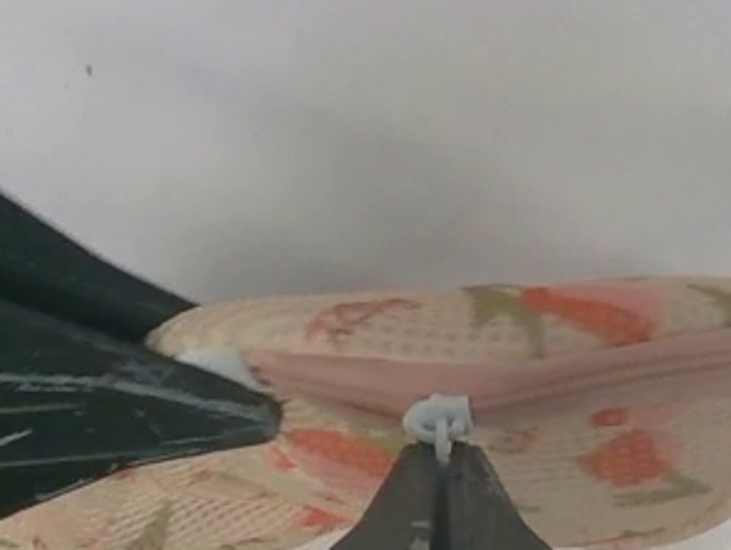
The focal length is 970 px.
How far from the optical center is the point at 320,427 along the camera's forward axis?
0.175 meters

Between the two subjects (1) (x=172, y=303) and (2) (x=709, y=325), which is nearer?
(2) (x=709, y=325)

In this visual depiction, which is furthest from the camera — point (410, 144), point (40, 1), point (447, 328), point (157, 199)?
point (40, 1)

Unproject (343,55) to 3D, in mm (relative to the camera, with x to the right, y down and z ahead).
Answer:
(-9, -95, 434)

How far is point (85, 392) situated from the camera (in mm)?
166

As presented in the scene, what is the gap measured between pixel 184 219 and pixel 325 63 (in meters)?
0.094

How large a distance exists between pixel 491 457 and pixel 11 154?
0.394 meters

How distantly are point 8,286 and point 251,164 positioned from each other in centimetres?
28.6

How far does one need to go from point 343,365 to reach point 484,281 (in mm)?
245

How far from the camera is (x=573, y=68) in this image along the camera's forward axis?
1.307 ft

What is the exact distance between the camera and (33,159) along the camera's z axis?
48.1cm

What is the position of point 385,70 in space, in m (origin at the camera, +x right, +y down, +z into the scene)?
(0.009, -0.087, 0.426)

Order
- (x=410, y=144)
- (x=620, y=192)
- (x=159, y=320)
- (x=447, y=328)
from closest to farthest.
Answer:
1. (x=447, y=328)
2. (x=159, y=320)
3. (x=620, y=192)
4. (x=410, y=144)

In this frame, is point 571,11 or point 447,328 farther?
point 571,11

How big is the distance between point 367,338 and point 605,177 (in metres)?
0.255

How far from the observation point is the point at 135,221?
0.456 m

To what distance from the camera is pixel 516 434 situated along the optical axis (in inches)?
5.87

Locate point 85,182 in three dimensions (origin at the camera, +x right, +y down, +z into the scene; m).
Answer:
(-0.130, -0.042, 0.469)

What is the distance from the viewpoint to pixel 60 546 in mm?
245

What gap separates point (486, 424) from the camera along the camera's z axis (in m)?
0.146

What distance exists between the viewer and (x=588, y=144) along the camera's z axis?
0.391 meters

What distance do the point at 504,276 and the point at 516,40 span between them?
0.099 m

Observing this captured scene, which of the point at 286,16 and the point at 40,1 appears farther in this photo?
the point at 40,1
